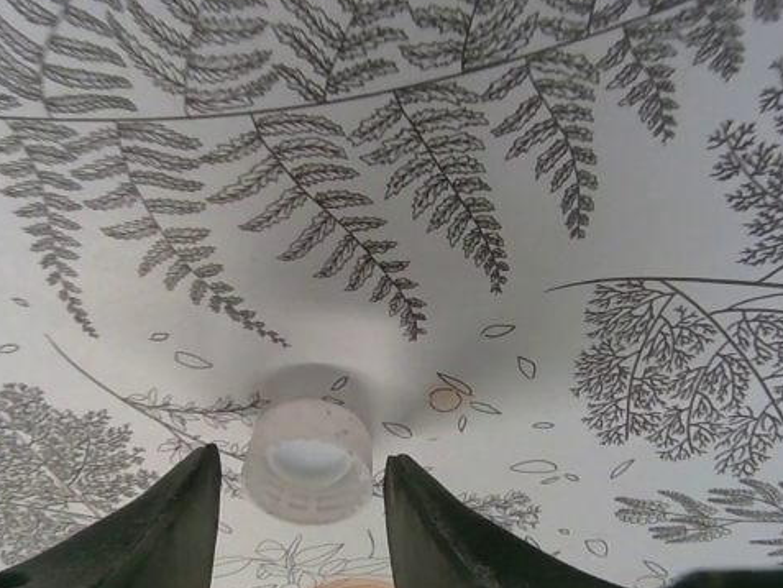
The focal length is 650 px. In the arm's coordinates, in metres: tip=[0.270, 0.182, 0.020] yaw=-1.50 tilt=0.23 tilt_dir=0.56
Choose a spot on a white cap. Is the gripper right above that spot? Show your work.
White cap: at (309, 459)
Going straight down, the gripper lands at: (303, 446)
Error right in the image ~ 0.002 m
Error up in the image ~ -0.003 m
Image right, in the arm's axes = (cos(yaw), sin(yaw)) = (cos(-1.50), sin(-1.50)) = (0.071, -0.997)
Image up, in the arm's axes = (-sin(yaw), cos(yaw)) = (0.997, 0.071)
Move = error right * image right + error up * image up = 0.002 * (0.071, -0.997) + (-0.003) * (0.997, 0.071) = (-0.003, -0.002) m
Target = tip + move = (0.270, 0.182) + (-0.003, -0.002) = (0.267, 0.180) m
Length of the move = sqrt((-0.003)**2 + (-0.002)**2) = 0.004 m
Lined up (within 0.02 m)? 0.004 < 0.02, so yes
